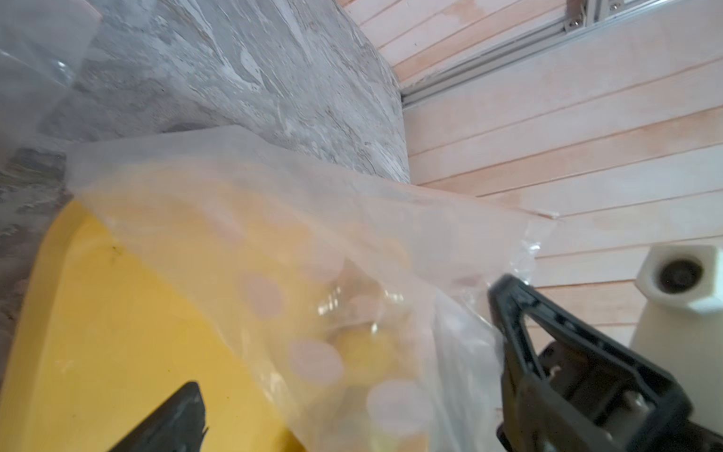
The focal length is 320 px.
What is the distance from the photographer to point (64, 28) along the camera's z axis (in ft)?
0.603

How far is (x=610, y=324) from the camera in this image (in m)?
0.543

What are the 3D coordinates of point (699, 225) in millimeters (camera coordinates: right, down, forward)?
(529, -2, 497)

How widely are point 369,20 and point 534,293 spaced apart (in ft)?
1.770

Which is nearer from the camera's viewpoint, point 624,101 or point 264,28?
point 264,28

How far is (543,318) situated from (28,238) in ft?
0.830

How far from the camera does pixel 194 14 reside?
0.860 ft

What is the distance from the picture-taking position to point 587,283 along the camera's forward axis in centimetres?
56.3

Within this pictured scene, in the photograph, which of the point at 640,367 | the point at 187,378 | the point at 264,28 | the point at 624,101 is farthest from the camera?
the point at 624,101

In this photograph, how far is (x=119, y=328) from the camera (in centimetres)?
18.5

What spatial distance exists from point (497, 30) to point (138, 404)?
72.7 centimetres

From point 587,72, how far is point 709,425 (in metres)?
0.620

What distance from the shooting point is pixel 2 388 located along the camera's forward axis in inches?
5.78

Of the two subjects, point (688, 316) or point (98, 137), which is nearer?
point (688, 316)

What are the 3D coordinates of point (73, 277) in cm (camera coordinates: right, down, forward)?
(-15.4, 2.6, 17.0)

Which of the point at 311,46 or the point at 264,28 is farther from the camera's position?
the point at 311,46

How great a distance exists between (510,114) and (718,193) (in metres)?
0.334

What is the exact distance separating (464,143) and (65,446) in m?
0.690

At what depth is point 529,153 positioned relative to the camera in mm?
619

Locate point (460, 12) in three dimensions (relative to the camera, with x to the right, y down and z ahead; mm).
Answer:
(176, -357, 547)

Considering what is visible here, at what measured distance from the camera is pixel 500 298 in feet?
0.494

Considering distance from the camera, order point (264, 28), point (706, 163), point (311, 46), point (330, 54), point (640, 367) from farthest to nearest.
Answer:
point (706, 163), point (330, 54), point (311, 46), point (264, 28), point (640, 367)

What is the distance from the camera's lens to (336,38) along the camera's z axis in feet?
1.543
